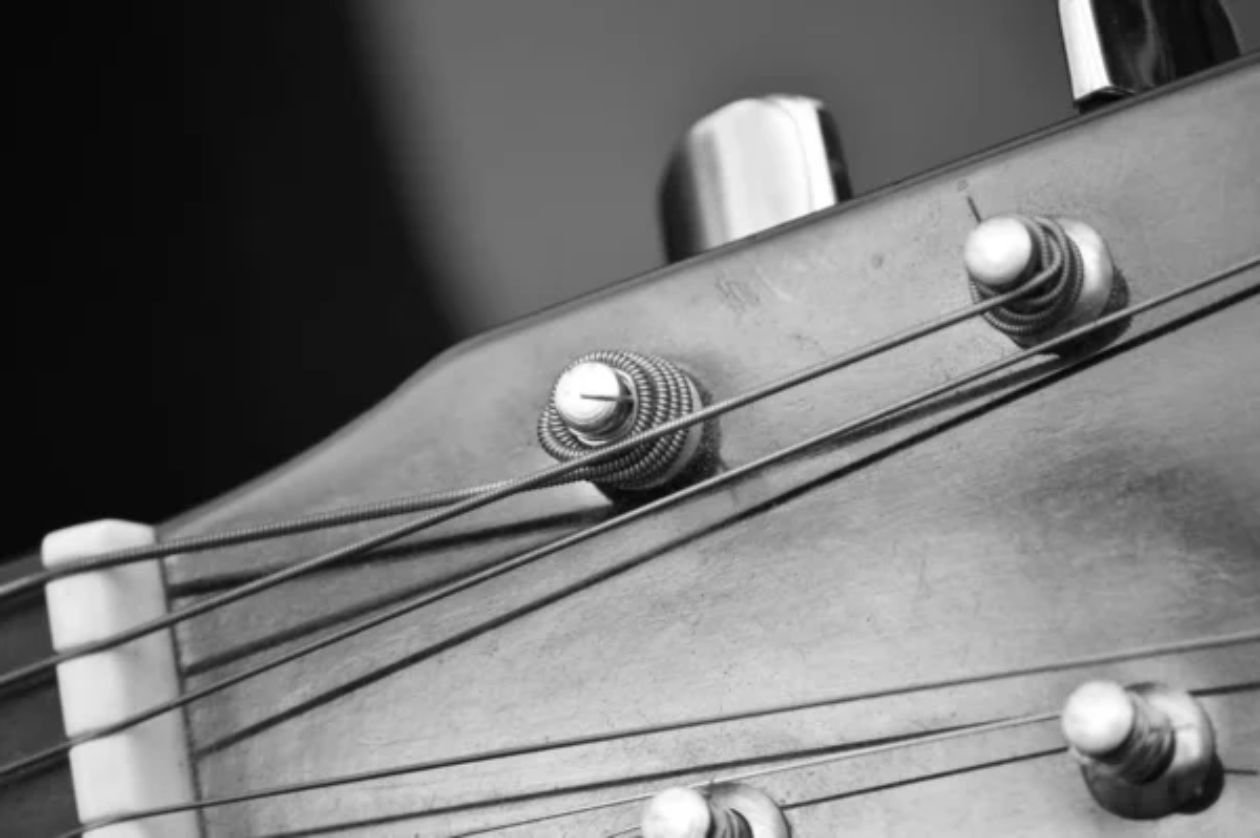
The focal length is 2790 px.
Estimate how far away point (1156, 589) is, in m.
0.189
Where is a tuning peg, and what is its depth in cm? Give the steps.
Location: (750, 173)
Opposite edges: (662, 221), (834, 127)
Apparent size = √((834 − 662)² + (221 − 127)²) = 196 px
Physical size ≈ 1.7 cm
Depth = focal length × physical size / apparent size = 2790 × 1.7 / 196 = 24.2 cm
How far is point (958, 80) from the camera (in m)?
0.303
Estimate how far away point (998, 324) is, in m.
0.191
